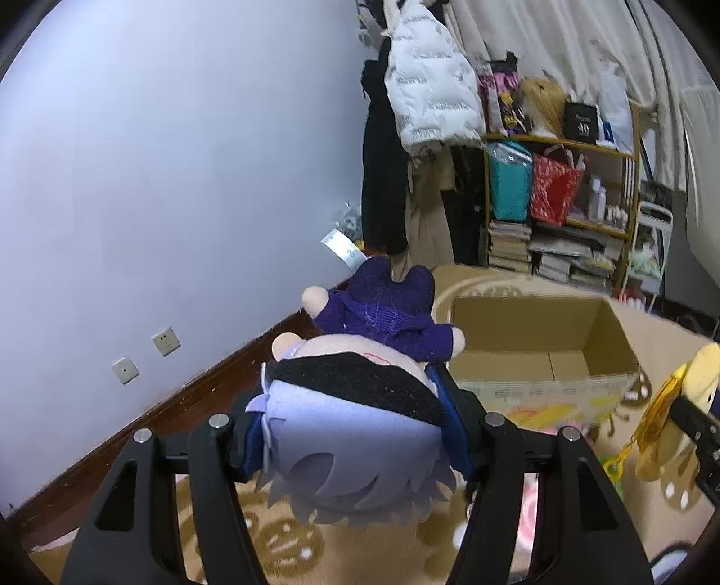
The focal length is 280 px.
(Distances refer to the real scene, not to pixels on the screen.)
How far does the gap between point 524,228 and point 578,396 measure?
982mm

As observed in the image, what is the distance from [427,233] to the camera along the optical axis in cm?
117.3

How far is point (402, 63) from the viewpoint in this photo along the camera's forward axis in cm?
67.2

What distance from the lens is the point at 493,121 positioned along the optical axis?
853 millimetres

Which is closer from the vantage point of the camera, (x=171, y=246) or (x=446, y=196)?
(x=171, y=246)

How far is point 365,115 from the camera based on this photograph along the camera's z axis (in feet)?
3.878

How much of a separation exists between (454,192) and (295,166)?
693 mm

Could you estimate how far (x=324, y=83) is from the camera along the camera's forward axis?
98.0 centimetres

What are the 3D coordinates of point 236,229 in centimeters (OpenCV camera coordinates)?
(-43.8, -23.8, 94.0)

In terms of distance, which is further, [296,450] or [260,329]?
[260,329]

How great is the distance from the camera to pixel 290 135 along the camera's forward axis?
96.9 cm

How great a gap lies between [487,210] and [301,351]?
1191 mm

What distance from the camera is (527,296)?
0.321 m

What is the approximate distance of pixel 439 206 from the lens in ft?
3.603

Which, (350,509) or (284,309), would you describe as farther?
(284,309)

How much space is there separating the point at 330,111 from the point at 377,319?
49.85 inches

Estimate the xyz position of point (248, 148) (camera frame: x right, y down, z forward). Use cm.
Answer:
(-39.6, -53.7, 87.2)

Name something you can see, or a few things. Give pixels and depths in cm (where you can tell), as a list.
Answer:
- yellow plush [699,379]
- wall [179,179]: 73.2 cm
- plush doll [360,432]: 7.0 cm
- open cardboard box [540,346]: 35.2 cm
